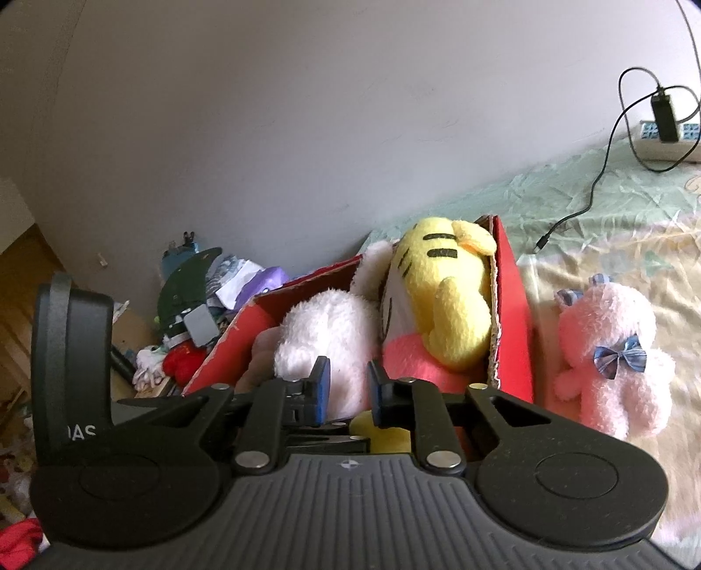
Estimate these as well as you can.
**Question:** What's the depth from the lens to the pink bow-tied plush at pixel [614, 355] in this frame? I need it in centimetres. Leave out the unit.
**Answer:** 15.9

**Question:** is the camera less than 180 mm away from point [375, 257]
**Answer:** No.

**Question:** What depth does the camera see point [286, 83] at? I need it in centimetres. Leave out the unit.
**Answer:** 57.8

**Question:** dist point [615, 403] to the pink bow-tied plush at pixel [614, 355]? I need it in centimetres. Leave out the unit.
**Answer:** 3.2

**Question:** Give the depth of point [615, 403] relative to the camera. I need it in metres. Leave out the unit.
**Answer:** 0.146

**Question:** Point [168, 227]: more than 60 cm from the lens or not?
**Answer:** Yes.

